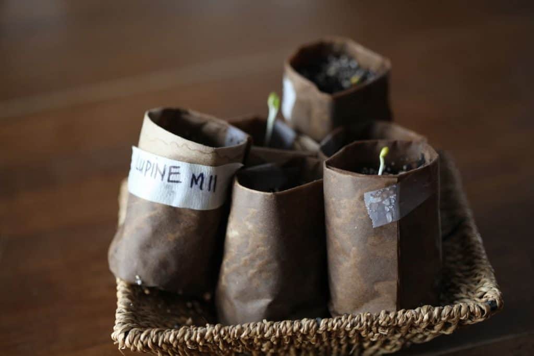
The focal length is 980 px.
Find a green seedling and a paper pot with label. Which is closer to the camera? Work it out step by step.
Green seedling: at (271, 116), depth ≈ 54.8 cm
Paper pot with label: at (178, 201), depth ≈ 49.1 cm
Compare the depths: 49.1 < 54.8
Closer to the camera: paper pot with label
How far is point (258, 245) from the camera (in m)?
0.482
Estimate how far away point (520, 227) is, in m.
0.570
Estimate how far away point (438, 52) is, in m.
0.759
